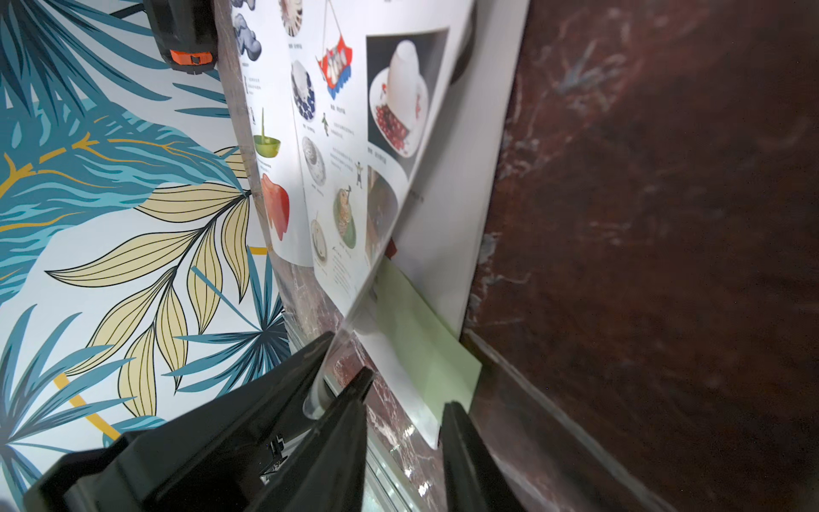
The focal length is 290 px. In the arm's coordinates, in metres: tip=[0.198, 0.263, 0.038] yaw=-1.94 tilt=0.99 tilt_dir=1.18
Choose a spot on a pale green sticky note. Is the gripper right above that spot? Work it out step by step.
Pale green sticky note: pixel (442, 367)
Spot straight below the gripper: (467, 375)
Error right in the picture ≈ -0.014 m
Error up in the picture ≈ -0.009 m, after correcting for the viewing angle (in raw pixels, the point is above the landing spot)
Picture right, in the arm's axes = (cos(yaw), sin(yaw)) = (cos(-1.94), sin(-1.94)) = (-0.361, -0.933)
Picture up, in the arm's axes = (-sin(yaw), cos(yaw)) = (0.933, -0.361)
Move = error right × picture right + error up × picture up = -0.014 × (-0.361, -0.933) + (-0.009) × (0.933, -0.361) = (-0.003, 0.016) m
Target = tip + move = (0.198, 0.263) + (-0.003, 0.016) = (0.195, 0.279) m
Length of the move = √((-0.003)² + 0.016²) = 0.016 m
Lined up (within 0.02 m)? 0.016 < 0.02, so yes
